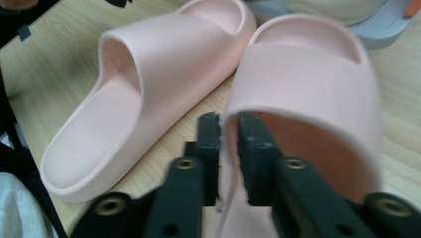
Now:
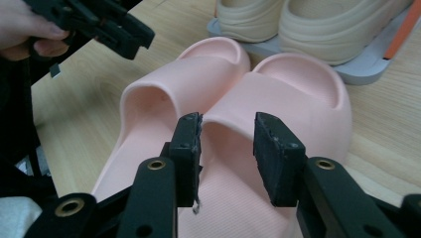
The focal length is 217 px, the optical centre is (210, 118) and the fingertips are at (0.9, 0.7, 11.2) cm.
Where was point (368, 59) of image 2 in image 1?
[386, 17]
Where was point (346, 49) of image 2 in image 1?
[362, 5]
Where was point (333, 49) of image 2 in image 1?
[348, 5]
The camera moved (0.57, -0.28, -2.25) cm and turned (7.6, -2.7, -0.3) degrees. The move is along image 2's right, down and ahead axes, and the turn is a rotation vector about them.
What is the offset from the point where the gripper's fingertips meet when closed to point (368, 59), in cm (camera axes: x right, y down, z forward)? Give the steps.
Same point in image 1: (386, 17)
Lens distortion: small
Without the rotation = (386, 17) rotated by (-7.6, 2.7, 0.3) degrees = (394, 48)
Parallax in x = 394 - 368 = 26 px
Pixels from centre = 394 - 210 = 184 px
Depth = (focal length * move right - pixels from centre * move ahead) / parallax = (217 * 0.57 - 184 * (-2.25)) / 26 = (123.69 - (-414)) / 26 = 537.69 / 26 = 20.7 cm
Right of the camera: about 15.4 cm
Down from the camera: about -5.8 cm
Offset = (right, down, depth) - fingertips = (15.4, -5.8, 20.7) - (0.9, 0.7, 11.2) = (14.5, -6.5, 9.5) cm
Would closing now pinch that exact spot? no
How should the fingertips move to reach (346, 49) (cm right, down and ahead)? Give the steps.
Same point in image 1: (362, 5)
Lens distortion: small
Without the rotation = (362, 5) rotated by (-7.6, 2.7, 0.3) degrees = (369, 37)
Parallax in x = 369 - 346 = 23 px
Pixels from centre = 369 - 210 = 159 px
Depth = (focal length * move right - pixels from centre * move ahead) / parallax = (217 * 0.57 - 159 * (-2.25)) / 23 = (123.69 - (-357.75)) / 23 = 481.44 / 23 = 20.9 cm
Right of the camera: about 13.2 cm
Down from the camera: about -6.8 cm
Offset = (right, down, depth) - fingertips = (13.2, -6.8, 20.9) - (0.9, 0.7, 11.2) = (12.3, -7.5, 9.7) cm
Would closing now pinch that exact spot? no
